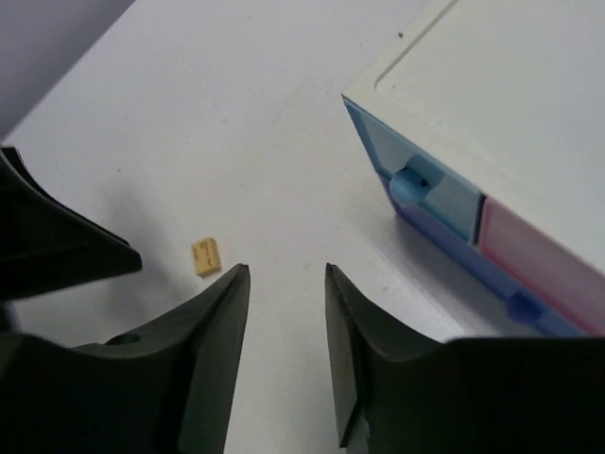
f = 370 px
Distance of the pulled-out pink drawer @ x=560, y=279 from the gripper fingertips (centimetres)? Round it.
roughly 11 centimeters
how far forward must the claw go to be level with the tan eraser
(in centimetres) Round it.
Around 12 centimeters forward.
How far must I translate sideways so my jaws align with the tan eraser (centimetres)? Round it.
Maybe 9 centimeters left.
